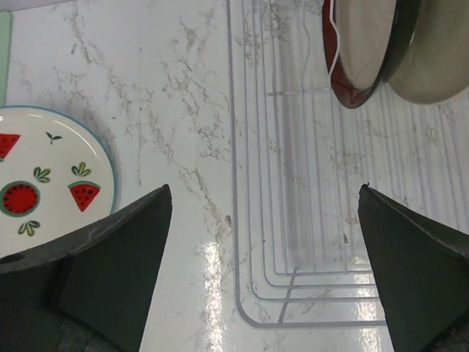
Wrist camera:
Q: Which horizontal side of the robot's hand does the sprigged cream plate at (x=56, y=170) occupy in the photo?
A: Left.
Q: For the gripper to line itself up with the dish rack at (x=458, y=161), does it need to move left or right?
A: Right.
